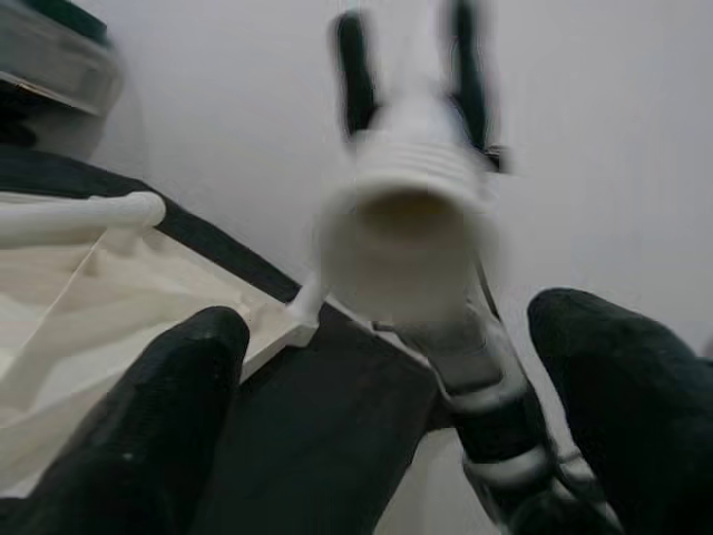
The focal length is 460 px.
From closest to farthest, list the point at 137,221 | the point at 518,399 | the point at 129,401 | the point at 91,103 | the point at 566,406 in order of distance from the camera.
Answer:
the point at 129,401
the point at 566,406
the point at 518,399
the point at 137,221
the point at 91,103

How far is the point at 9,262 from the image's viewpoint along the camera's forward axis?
351 millimetres

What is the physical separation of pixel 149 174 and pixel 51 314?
1.957 ft

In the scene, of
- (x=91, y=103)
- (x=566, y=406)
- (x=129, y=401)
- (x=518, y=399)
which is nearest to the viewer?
(x=129, y=401)

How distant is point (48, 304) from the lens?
0.331m

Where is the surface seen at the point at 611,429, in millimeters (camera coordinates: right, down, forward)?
(40, 26, 72)

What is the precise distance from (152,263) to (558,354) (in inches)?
18.55

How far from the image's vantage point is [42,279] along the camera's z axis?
0.356 metres

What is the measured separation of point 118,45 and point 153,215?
0.508 meters

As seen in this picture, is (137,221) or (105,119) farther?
(105,119)

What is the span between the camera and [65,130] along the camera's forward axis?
2.821 feet

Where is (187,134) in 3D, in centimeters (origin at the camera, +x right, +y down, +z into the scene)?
(-32.3, -24.9, 83.5)

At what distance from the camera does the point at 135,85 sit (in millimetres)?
838

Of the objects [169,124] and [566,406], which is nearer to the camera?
[566,406]

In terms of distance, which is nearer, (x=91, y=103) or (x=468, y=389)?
(x=468, y=389)

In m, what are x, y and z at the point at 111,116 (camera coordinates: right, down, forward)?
(-0.472, -0.288, 0.848)

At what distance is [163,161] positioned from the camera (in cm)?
84.4

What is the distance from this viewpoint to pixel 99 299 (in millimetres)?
366

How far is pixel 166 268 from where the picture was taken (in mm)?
487

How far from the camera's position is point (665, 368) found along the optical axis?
67 mm

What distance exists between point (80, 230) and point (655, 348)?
0.481m

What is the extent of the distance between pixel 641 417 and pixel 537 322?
0.121ft
